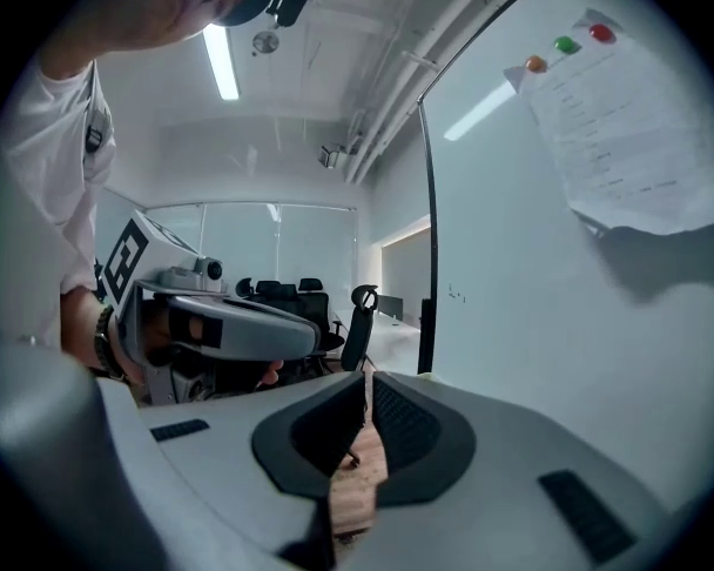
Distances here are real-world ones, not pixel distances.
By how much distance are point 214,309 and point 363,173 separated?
2.842m

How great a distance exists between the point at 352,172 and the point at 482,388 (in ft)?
9.457

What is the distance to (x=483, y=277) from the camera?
246 millimetres

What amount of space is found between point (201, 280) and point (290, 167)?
3063mm

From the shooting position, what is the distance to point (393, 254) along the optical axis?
240.5 cm

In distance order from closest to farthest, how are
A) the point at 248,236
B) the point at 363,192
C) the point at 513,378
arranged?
the point at 513,378 < the point at 248,236 < the point at 363,192

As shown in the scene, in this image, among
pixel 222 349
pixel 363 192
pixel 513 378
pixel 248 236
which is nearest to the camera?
pixel 222 349

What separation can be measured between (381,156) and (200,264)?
312.1 cm

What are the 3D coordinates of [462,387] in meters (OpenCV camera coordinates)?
(0.194, 0.189, 0.272)

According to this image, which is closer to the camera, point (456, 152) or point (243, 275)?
point (456, 152)

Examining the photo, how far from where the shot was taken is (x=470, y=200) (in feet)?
0.861

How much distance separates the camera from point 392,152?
2105 millimetres

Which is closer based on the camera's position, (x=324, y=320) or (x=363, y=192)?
(x=324, y=320)

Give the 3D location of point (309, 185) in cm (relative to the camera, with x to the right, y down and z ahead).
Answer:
(-74.5, -155.7, 250.8)

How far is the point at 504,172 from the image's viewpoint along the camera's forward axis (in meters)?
0.189

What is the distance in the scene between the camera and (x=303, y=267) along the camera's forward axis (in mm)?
2539

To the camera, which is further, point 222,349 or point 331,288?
point 331,288

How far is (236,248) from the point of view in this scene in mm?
2285

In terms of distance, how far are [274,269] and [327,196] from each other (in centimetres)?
136.9

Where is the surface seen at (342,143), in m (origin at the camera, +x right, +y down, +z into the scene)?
(-0.259, -2.341, 2.487)

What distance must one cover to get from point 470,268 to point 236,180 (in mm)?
3233

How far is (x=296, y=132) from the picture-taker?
2349mm

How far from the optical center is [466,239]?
27.7 centimetres
